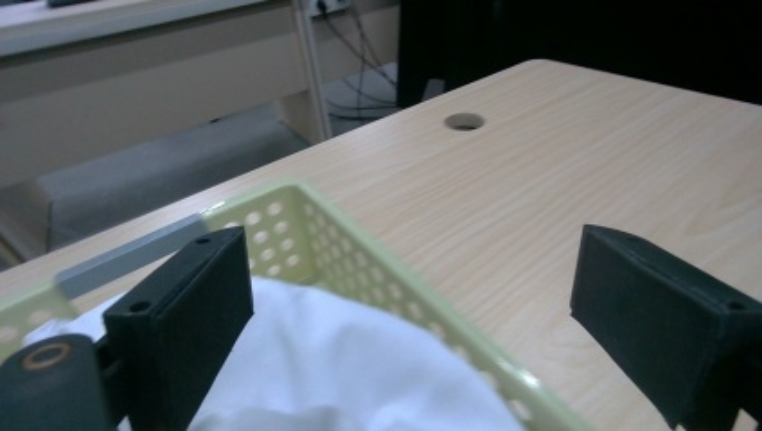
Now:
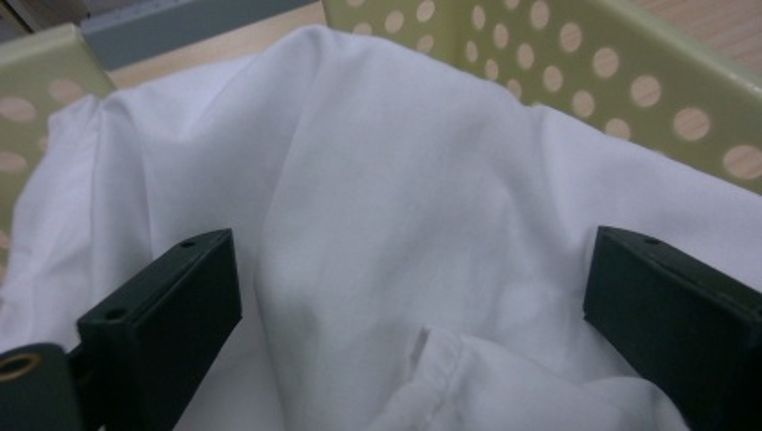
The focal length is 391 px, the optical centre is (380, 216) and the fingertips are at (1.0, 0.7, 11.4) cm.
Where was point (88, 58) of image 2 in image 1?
[58, 295]
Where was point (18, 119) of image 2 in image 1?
[5, 340]
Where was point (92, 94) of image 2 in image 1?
[55, 317]
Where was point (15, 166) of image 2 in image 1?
out of view
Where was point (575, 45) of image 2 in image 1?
[363, 262]
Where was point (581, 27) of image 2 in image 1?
[362, 255]
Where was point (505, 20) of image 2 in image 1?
[334, 245]
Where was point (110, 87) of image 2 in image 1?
[69, 311]
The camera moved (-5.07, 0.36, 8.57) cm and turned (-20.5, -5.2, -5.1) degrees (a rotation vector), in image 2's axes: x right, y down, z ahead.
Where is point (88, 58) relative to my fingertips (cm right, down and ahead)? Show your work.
In image 1: (58, 295)
Lens distortion: small
Without the rotation = (58, 295) rotated by (20.5, 5.2, 5.1) degrees = (113, 127)
Parallax in y = 127 - 58 = 69 px
Pixels from centre = 127 - 216 = -89 px
Depth = (focal length × move down - pixels from centre × move ahead) / parallax = (391 × 0.36 - (-89) × 8.57) / 69 = (140.76 - (-762.73)) / 69 = 903.49 / 69 = 13.1 cm
Right of the camera ≈ -9.9 cm
Down from the camera ≈ -5.4 cm
From the fingertips = (right, down, depth) - fingertips = (-9.9, -5.4, 13.1) - (1.0, 0.7, 11.4) = (-10.9, -6.1, 1.7) cm
Between the fingers? no
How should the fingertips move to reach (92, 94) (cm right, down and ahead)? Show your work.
In image 1: (55, 317)
Lens distortion: small
Without the rotation = (55, 317) rotated by (20.5, 5.2, 5.1) degrees = (114, 148)
Parallax in y = 148 - 94 = 54 px
Pixels from centre = 148 - 216 = -68 px
Depth = (focal length × move down - pixels from centre × move ahead) / parallax = (391 × 0.36 - (-68) × 8.57) / 54 = (140.76 - (-582.76)) / 54 = 723.52 / 54 = 13.4 cm
Right of the camera = (x - centre x) × depth / focal length = (92 - 380) × 13.4 / 391 = -9.9 cm
Down from the camera = (y - centre y) × depth / focal length = (94 - 216) × 13.4 / 391 = -4.2 cm
From the fingertips = (right, down, depth) - fingertips = (-9.9, -4.2, 13.4) - (1.0, 0.7, 11.4) = (-10.9, -4.9, 2.0) cm
Between the fingers? no
